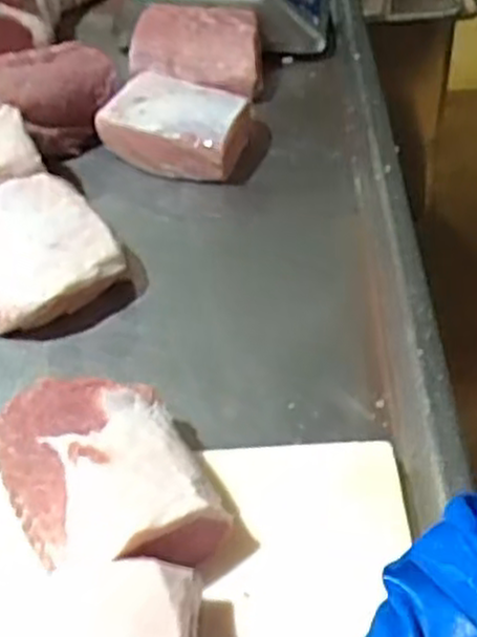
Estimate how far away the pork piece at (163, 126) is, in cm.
90.3
